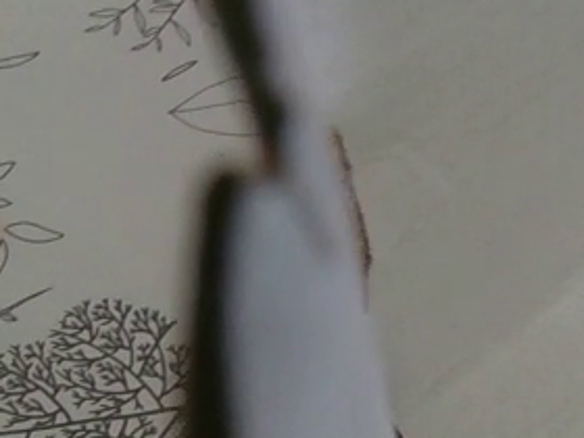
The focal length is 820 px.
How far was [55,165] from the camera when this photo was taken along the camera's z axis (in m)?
0.16

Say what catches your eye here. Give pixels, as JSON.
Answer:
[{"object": "paper box", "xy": [313, 422]}]

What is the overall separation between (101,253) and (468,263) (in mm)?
68

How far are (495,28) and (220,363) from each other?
0.09 metres

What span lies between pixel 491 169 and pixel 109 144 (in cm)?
7.4

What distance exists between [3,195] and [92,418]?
0.155 ft

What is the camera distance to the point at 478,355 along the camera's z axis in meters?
0.14

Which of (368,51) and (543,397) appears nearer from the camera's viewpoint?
(543,397)

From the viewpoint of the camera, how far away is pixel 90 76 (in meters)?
0.17

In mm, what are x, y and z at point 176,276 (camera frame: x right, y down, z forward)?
(-21, 11, 153)

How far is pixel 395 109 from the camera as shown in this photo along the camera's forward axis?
0.17m

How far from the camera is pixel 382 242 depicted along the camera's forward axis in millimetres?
153

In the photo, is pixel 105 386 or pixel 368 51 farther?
pixel 368 51

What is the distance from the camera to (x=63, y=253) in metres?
0.16

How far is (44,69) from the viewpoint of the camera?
172 mm

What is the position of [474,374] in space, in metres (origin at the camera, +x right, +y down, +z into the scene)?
(0.033, 0.028, 0.141)

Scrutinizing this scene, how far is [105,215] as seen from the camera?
0.16m

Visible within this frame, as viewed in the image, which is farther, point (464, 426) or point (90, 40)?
point (90, 40)
